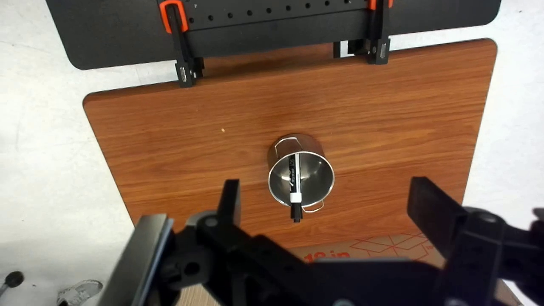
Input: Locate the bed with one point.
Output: can't see any bed
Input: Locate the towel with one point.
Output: not in view
Input: Please estimate how far the point at 228,171 lies from the point at 190,213. (in inches) Number only.
Output: 4.5
Input: distance from the point at 358,102 to the point at 86,12, in inches? Number only.
Output: 15.4
